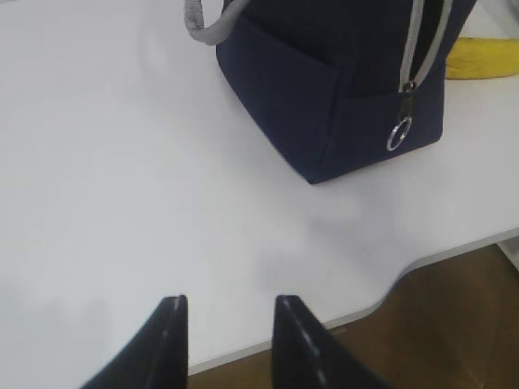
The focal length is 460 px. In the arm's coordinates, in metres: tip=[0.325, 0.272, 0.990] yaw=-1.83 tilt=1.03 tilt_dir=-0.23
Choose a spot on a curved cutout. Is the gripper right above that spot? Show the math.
Curved cutout: pixel (389, 289)
Going straight down, the gripper lands: below the picture
Error right in the picture ~ 0.119 m
Error up in the picture ~ 0.125 m
Picture right, in the arm's axes = (cos(yaw), sin(yaw)) = (cos(-1.83), sin(-1.83)) = (-0.256, -0.967)
Picture up, in the arm's axes = (-sin(yaw), cos(yaw)) = (0.967, -0.256)
Move = error right * picture right + error up * picture up = 0.119 * (-0.256, -0.967) + 0.125 * (0.967, -0.256) = (0.090, -0.147) m
Target = tip + move = (0.325, 0.272) + (0.090, -0.147) = (0.415, 0.125) m
Distance to move = sqrt(0.090**2 + (-0.147)**2) = 0.172 m
Lined up (within 0.02 m)? 0.172 >= 0.02, so no
